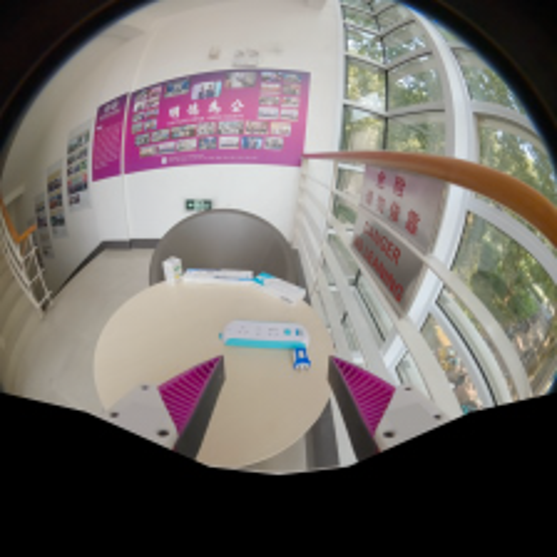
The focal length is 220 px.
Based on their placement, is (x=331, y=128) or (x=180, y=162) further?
(x=180, y=162)

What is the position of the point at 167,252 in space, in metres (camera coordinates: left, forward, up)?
(0.630, 1.120, 0.144)

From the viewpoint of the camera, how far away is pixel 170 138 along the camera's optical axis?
1.86m

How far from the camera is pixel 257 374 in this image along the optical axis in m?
0.41

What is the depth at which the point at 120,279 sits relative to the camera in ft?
6.54

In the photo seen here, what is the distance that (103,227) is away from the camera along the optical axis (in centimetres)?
235.7

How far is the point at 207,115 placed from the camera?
5.779ft

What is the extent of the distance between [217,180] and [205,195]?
23.1cm

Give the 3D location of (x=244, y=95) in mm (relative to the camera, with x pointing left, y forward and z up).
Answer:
(357, 1655, 1919)

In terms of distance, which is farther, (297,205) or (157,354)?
(297,205)

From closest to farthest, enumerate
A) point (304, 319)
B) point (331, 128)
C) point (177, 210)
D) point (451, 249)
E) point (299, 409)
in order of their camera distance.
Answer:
point (299, 409) < point (304, 319) < point (451, 249) < point (331, 128) < point (177, 210)

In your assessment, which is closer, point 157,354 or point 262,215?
point 157,354

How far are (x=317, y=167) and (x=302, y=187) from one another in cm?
33.1

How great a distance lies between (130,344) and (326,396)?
1.495 feet

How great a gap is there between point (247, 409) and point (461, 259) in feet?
5.43

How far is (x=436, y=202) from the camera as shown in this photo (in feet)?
1.02

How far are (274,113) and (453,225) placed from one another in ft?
6.44

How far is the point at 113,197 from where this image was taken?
2.15 metres

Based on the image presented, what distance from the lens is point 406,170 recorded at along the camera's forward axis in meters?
0.38

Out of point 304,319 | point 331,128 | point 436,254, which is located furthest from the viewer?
point 331,128

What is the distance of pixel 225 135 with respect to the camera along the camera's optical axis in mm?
1910

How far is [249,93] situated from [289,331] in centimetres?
239.2

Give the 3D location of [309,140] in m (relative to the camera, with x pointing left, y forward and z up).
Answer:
(-0.326, 1.959, 1.452)
